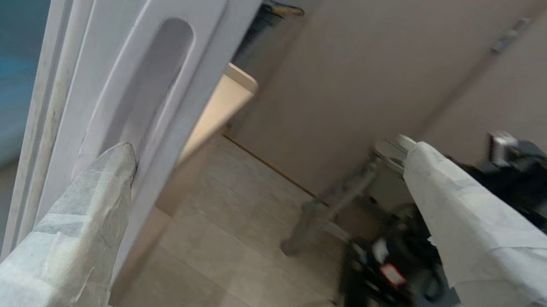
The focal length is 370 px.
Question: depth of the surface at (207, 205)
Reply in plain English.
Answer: The depth of the surface at (207, 205) is 1.89 m.

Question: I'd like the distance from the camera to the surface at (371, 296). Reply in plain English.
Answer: From where the picture was taken, the surface at (371, 296) is about 0.63 m away.

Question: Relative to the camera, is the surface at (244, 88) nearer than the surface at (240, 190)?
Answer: Yep

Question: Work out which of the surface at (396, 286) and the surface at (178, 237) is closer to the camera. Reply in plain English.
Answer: Looking at the surface at (396, 286) and the surface at (178, 237), what sits nearer the lens is the surface at (396, 286).

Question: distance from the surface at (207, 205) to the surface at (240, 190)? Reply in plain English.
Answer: Straight-line distance, the surface at (207, 205) to the surface at (240, 190): 0.20 m.

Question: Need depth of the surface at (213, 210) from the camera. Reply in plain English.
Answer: The camera is separated from the surface at (213, 210) by 1.88 m.

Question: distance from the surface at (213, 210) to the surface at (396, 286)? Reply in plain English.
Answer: Straight-line distance, the surface at (213, 210) to the surface at (396, 286): 1.35 m.

